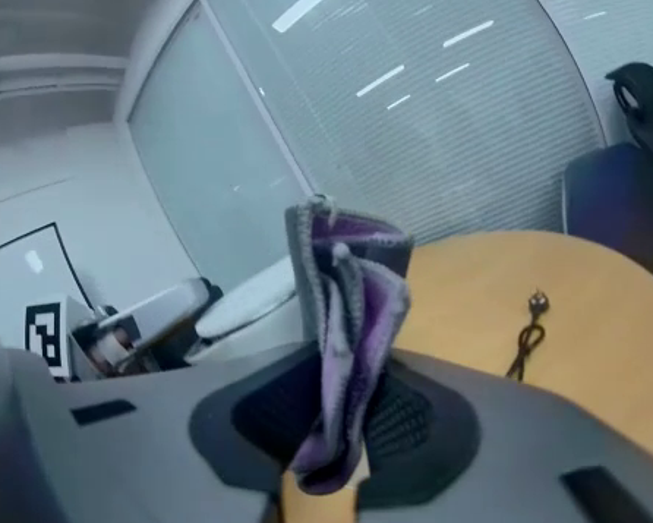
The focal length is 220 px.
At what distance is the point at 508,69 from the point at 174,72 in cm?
160.5

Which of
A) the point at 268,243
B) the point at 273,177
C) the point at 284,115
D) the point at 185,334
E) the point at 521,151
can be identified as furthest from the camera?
the point at 268,243

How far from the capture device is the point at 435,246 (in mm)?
695

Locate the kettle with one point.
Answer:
(245, 296)

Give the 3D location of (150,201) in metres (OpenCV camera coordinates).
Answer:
(-1.280, -0.390, 1.337)

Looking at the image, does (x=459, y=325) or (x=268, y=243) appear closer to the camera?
(x=459, y=325)

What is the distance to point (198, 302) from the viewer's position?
17.3cm

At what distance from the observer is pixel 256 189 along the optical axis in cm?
97.8

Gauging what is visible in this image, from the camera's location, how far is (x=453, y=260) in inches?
21.87

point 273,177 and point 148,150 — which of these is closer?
point 273,177

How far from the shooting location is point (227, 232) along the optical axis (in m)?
1.18

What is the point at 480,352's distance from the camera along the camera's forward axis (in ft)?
0.93

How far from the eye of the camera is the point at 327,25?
537mm

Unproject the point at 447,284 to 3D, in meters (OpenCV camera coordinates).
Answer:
(0.282, 0.061, 0.480)

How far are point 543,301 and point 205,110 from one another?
4.634ft

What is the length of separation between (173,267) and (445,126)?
5.747 ft

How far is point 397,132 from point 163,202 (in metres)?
1.57

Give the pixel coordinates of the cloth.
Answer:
(346,296)

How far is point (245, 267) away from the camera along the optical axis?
1.24 m
